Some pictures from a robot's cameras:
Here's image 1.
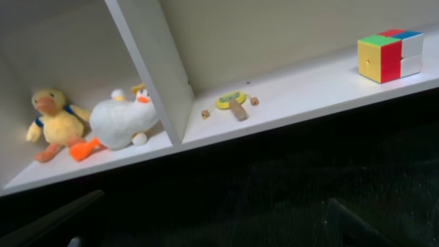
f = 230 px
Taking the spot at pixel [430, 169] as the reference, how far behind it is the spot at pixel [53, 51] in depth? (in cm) The gap is 15.1 centimeters.
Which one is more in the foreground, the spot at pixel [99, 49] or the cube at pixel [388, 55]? The cube at pixel [388, 55] is closer.
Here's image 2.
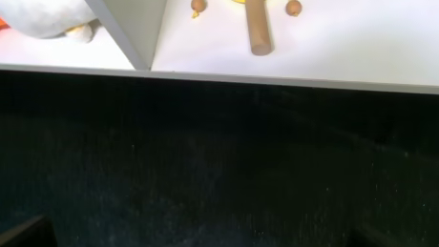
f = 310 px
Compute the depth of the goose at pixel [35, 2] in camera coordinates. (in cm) Approximately 22.9 centimeters.
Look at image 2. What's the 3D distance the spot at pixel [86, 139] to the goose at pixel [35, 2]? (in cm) Straight line: 16.0 centimeters.
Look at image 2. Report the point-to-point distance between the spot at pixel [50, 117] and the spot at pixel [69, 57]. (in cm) 12.4 centimeters
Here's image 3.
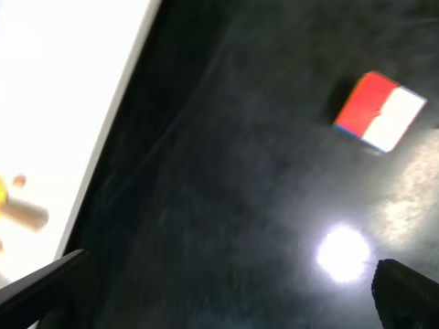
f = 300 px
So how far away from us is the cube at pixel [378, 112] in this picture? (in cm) Close to 24.1 centimeters.
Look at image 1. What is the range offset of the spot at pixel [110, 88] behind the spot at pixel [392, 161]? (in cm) About 15.8 centimeters.
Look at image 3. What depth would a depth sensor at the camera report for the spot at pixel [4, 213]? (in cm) Somewhere near 31.8 centimeters.
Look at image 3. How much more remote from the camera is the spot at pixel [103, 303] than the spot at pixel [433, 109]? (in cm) by 13.4 centimeters
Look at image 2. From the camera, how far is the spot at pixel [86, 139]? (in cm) The spot at pixel [86, 139] sits about 34.5 centimeters away.
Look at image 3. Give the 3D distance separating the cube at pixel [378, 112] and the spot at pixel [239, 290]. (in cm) Roughly 24.2 centimeters.
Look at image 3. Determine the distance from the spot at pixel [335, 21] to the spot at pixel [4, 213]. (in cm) My estimate is 38.8 centimeters.
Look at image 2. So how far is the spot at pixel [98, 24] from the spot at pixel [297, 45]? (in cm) About 17.5 centimeters, straight-line.
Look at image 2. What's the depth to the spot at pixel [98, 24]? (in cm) Somewhere near 27.8 centimeters.
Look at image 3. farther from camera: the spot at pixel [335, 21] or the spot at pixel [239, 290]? The spot at pixel [239, 290] is the farther one.
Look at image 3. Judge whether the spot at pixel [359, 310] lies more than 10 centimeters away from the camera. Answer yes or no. Yes.
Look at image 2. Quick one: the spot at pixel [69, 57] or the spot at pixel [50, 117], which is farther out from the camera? The spot at pixel [50, 117].
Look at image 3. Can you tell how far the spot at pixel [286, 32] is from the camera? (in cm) Its depth is about 30.6 centimeters.
